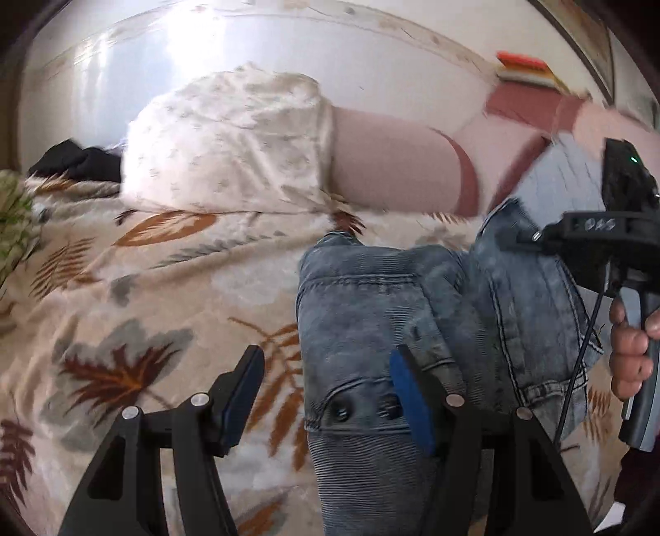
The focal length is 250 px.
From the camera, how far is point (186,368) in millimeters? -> Approximately 167mm.
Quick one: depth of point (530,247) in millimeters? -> Approximately 145mm.
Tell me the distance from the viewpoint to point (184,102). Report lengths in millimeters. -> Approximately 322mm.
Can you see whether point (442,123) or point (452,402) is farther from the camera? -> Point (442,123).
